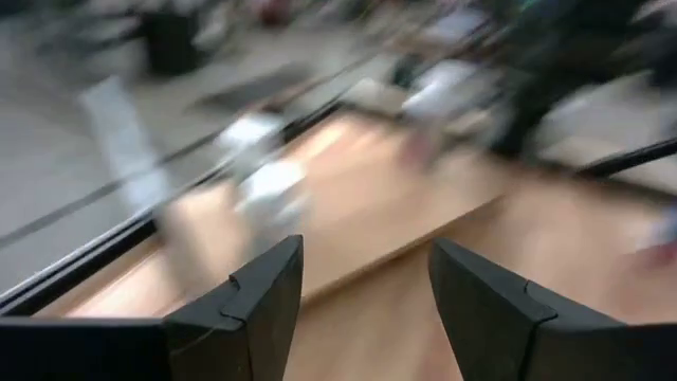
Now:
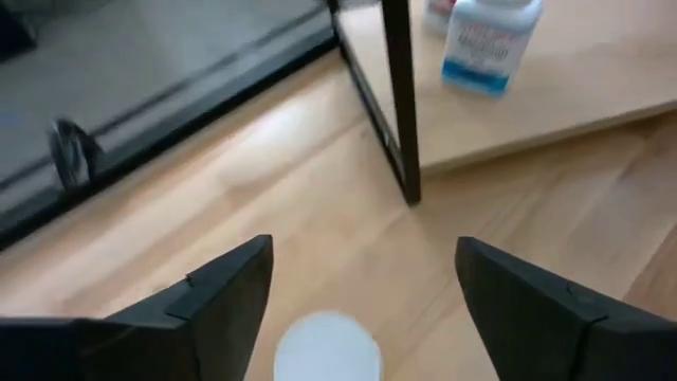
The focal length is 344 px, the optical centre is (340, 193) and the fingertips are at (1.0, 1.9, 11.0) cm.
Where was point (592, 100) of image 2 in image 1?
[364, 247]
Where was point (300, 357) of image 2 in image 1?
out of view
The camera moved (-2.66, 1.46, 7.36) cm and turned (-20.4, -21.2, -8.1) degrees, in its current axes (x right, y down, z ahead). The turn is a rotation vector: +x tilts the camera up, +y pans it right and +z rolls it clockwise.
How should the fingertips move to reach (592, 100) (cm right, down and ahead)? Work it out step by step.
In image 1: (364, 247)
Lens distortion: small
With the camera's turn undone = (364, 247) rotated by (20.4, 21.2, 8.1) degrees = (504, 134)
Shift in x = 504 - 592 = -88 px
Pixels from centre = 504 - 340 = 164 px
Depth = (focal length * move right - pixels from centre * move ahead) / shift = (344 * (-2.66) - 164 * 7.36) / (-88) = (-915.04 - 1207.04) / (-88) = -2122.08 / (-88) = 24.1 cm
Right of the camera: about 17.9 cm
Down from the camera: about -6.6 cm
From the fingertips = (right, down, depth) - fingertips = (17.9, -6.6, 24.1) - (1.0, 1.9, 11.0) = (16.9, -8.5, 13.1) cm
Between the fingers? no
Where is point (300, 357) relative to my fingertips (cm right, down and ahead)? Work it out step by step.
In image 1: out of view, so can't triangulate
Depth: about 14.8 cm
Right of the camera = (x - centre x) * depth / focal length = (300 - 340) * 14.8 / 344 = -1.7 cm
Down from the camera = (y - centre y) * depth / focal length = (357 - 193) * 14.8 / 344 = 7.1 cm
From the fingertips = (right, down, depth) - fingertips = (-1.7, 7.1, 14.8) - (1.0, 1.9, 11.0) = (-2.7, 5.2, 3.8) cm
Between the fingers? no
